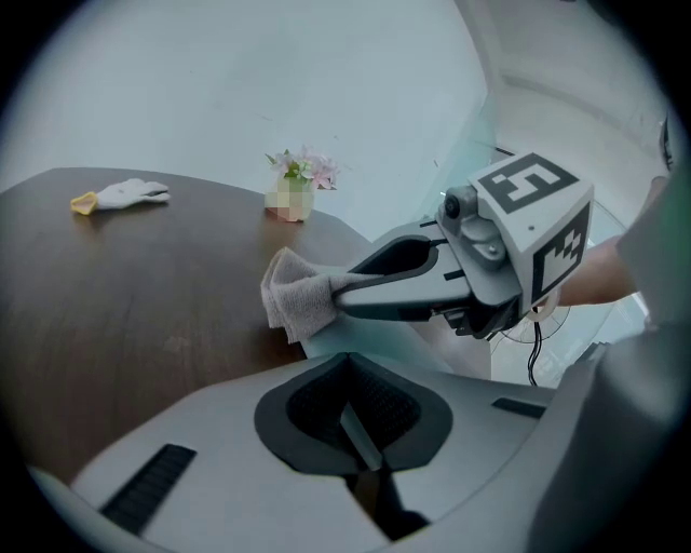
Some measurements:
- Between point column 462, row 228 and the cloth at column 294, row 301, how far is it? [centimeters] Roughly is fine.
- About 13 cm, straight-line.
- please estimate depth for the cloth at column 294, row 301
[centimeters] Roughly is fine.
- Estimated at 11 cm.
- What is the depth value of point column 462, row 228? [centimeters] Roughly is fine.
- Close to 10 cm.
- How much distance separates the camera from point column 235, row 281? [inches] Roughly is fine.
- Looks like 6 in.
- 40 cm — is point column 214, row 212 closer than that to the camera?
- Yes
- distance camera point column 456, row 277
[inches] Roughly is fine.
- Around 4 in.
